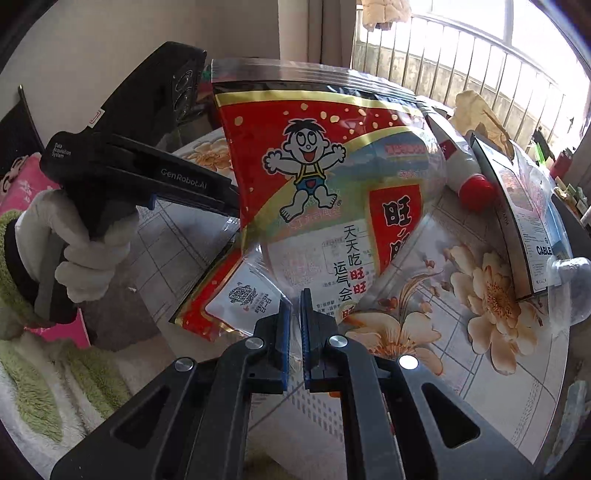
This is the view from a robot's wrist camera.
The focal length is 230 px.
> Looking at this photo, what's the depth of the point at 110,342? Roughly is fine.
127mm
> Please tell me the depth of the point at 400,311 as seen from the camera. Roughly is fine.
146mm
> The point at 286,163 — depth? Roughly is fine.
98mm
